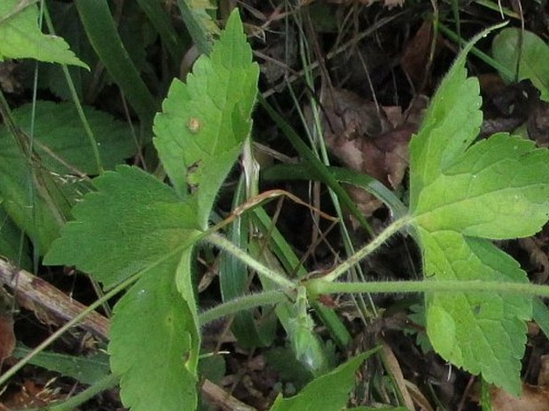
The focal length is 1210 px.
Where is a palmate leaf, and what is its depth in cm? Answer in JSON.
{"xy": [165, 233], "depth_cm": 16.5}
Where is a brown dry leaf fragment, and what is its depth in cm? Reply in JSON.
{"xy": [370, 139], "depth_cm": 20.4}
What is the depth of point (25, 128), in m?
0.194
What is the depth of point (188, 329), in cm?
16.2
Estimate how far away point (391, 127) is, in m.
0.205
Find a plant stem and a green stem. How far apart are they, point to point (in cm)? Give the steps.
Plant stem: at (242, 305), depth: about 17.0 cm
Green stem: at (250, 261), depth: about 16.1 cm
Difference in the image plane: about 0.6 cm
Depth difference = 17.0 - 16.1 = 0.9 cm
Distance = sqrt(difference in the image plane^2 + depth difference^2) = sqrt(0.6^2 + 0.9^2) = 1.1 cm
